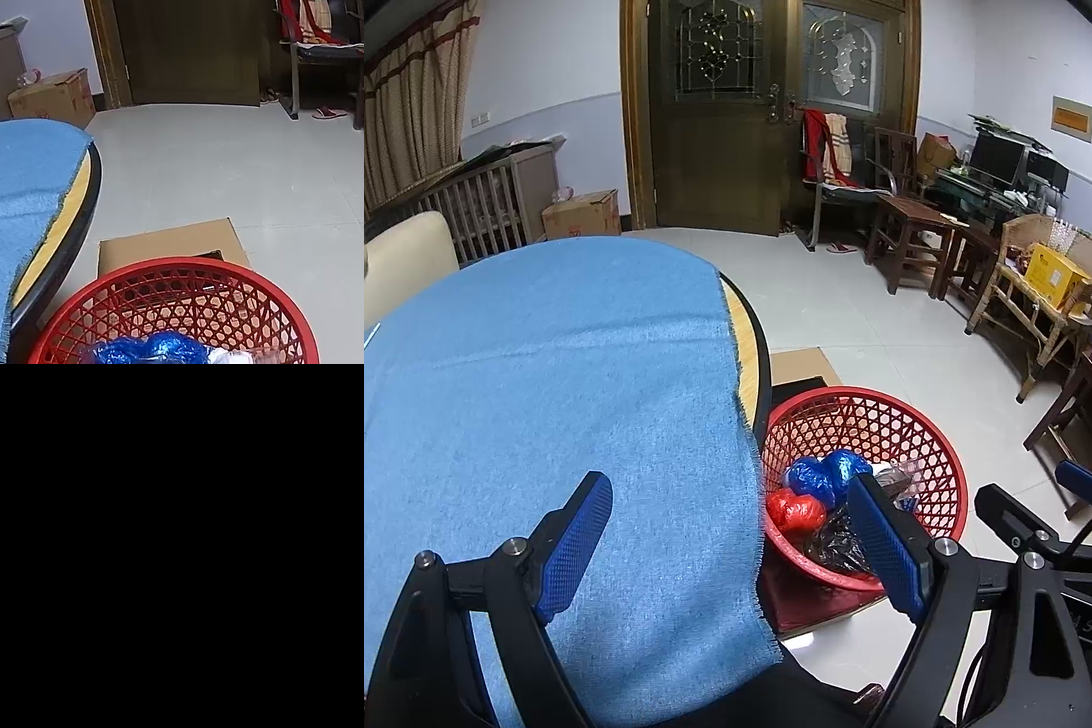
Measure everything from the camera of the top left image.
estimated 3D distance, the spot at pixel x=345, y=41 to the spot at pixel x=197, y=4: 3 feet
d(the spot at pixel x=329, y=75, the spot at pixel x=113, y=205): 6 feet
the spot at pixel x=152, y=173 distance from the spot at pixel x=237, y=60: 4 feet
the spot at pixel x=237, y=60 depth (from camera): 8 feet
range to the spot at pixel x=331, y=84: 8 feet
sensor-to-spot at pixel x=345, y=41 distance: 7 feet
the spot at pixel x=197, y=4 range from camera: 7 feet
